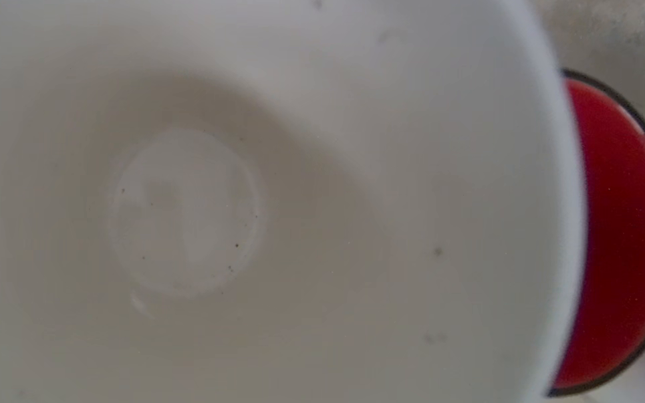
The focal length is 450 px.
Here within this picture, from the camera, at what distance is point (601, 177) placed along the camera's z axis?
17.6 cm

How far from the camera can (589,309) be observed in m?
0.172

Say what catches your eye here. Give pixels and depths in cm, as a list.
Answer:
- red mug [615,236]: 17.6 cm

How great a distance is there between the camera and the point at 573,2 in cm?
28.0

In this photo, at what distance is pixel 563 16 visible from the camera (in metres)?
0.277
